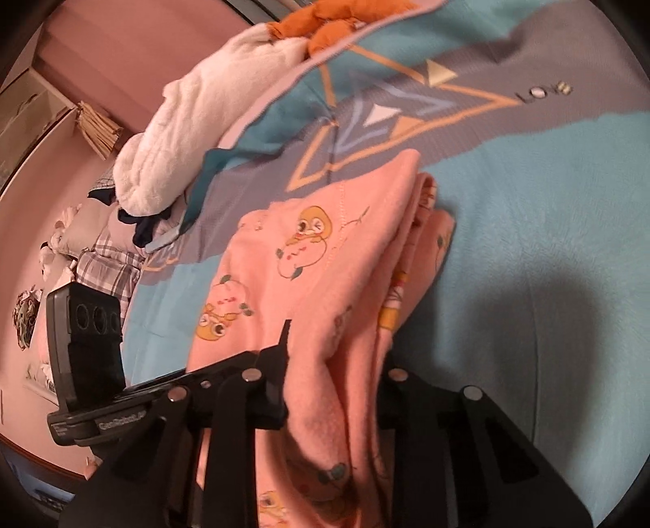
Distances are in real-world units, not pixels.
What's the straight distance from the point at (x=124, y=290) over to the point at (x=302, y=388)? No need to be exact.
Roughly 94 centimeters in a straight line.

Pick the nearer of the point at (x=374, y=306) and the point at (x=511, y=114).
That would be the point at (x=374, y=306).

camera distance: the point at (x=246, y=310) less than the point at (x=531, y=246)? (yes/no)
No

